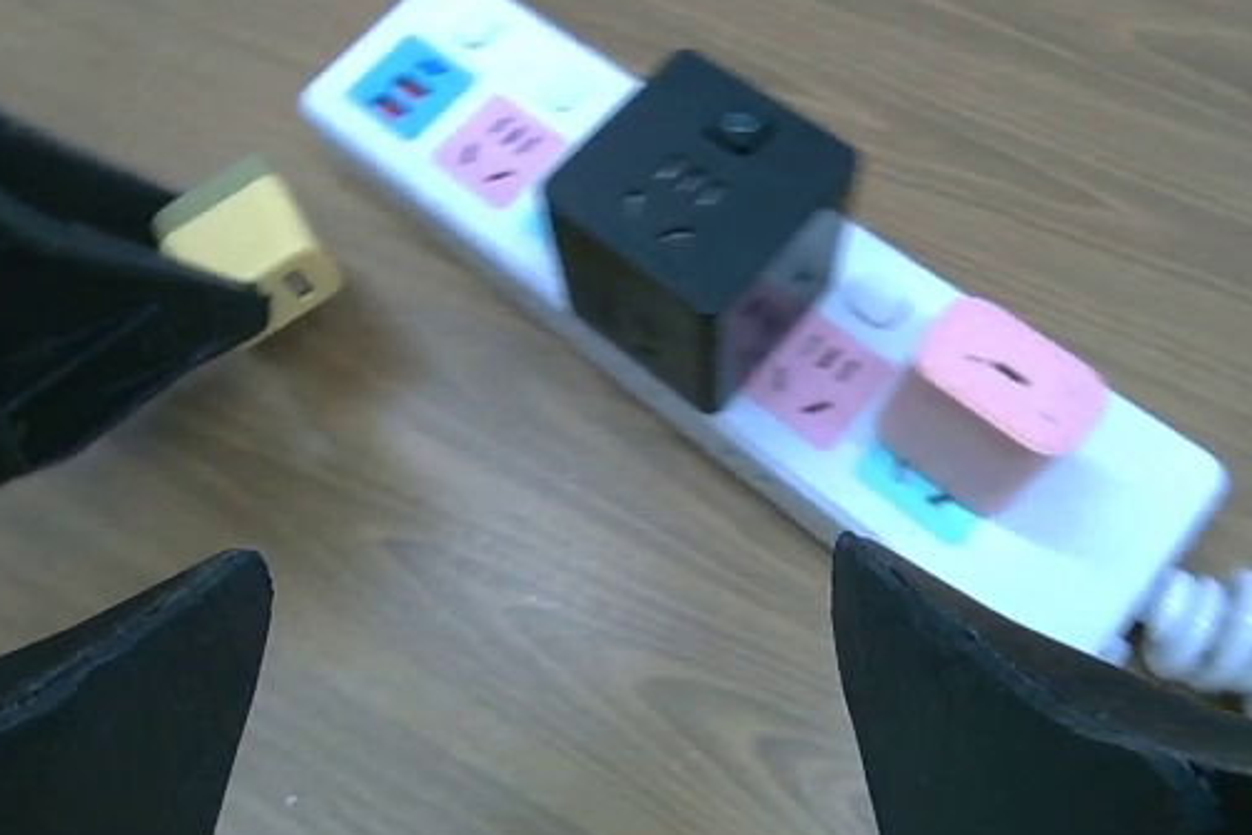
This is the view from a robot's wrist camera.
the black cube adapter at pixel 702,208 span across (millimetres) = 72
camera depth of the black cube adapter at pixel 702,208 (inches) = 9.2
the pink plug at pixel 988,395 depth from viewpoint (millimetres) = 226
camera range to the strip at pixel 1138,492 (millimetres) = 256
